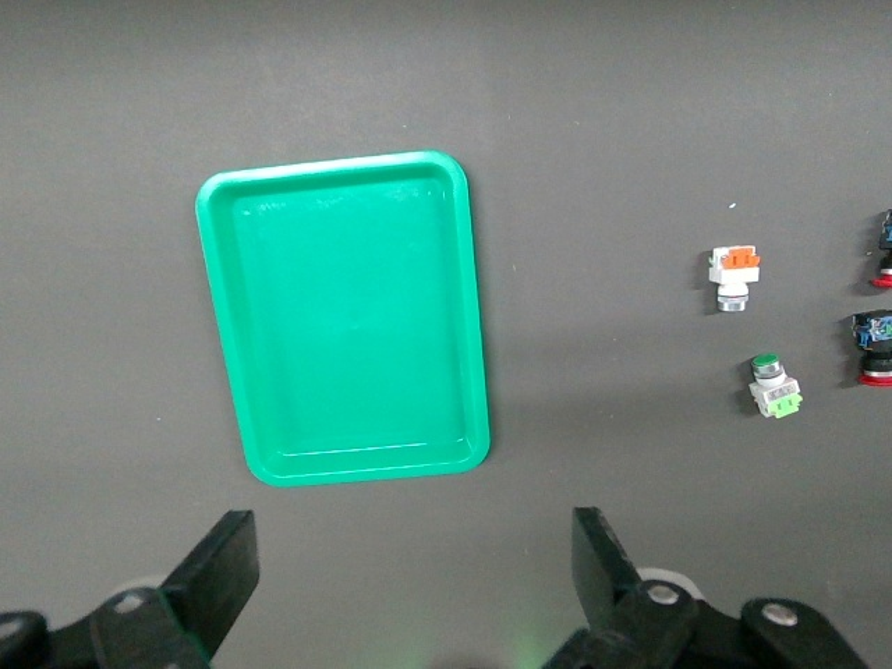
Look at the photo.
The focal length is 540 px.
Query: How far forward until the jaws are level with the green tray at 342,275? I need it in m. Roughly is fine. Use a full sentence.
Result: Along the gripper's pointing direction, the green tray at 342,275 lies ahead of the fingertips by 0.40 m.
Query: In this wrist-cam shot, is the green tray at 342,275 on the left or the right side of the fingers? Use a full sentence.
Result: Horizontally, the green tray at 342,275 is offset from the gripper to the left.
